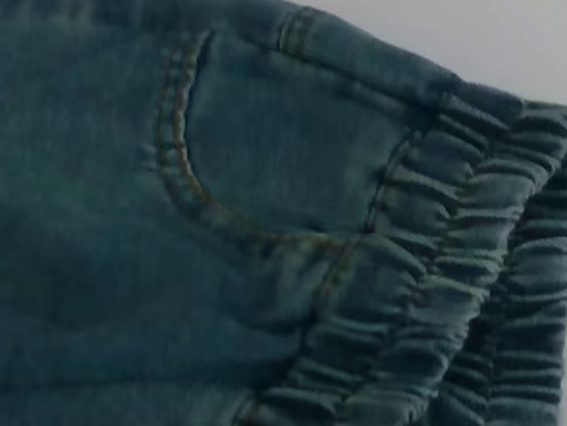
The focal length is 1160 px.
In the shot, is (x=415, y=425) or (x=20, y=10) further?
(x=20, y=10)

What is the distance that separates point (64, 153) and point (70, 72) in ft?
0.107

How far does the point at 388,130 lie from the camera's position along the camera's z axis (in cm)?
34.3

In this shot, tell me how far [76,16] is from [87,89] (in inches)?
1.25

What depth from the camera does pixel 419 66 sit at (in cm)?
34.8

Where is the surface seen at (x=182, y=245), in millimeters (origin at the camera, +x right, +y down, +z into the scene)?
(-30, 10, 343)

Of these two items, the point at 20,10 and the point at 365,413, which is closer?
the point at 365,413

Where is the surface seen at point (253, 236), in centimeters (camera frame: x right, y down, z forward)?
(-0.9, 0.7, 34.1)

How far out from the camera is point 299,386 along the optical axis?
30.0 cm

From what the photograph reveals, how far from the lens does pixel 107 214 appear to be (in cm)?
35.7

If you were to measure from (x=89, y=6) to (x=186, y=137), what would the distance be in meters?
0.069

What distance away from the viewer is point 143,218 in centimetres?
35.3

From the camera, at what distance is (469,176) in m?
0.324

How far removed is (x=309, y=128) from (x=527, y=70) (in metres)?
0.068

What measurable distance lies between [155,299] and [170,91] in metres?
0.080

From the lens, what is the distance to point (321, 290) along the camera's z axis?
0.318 metres

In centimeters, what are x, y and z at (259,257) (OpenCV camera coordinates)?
(-0.7, 1.3, 33.4)

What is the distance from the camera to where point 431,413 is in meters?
0.300

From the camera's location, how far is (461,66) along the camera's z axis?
1.199 feet

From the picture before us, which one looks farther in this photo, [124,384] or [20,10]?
[20,10]
